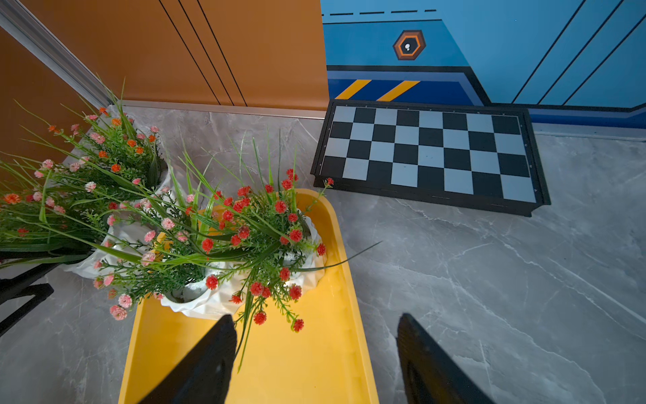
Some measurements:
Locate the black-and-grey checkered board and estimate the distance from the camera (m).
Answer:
(430, 154), 0.342 m
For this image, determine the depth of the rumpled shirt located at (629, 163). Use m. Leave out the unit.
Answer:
Not found
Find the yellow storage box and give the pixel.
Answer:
(296, 366)
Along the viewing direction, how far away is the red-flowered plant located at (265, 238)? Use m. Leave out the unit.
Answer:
0.201
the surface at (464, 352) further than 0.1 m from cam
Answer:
Yes
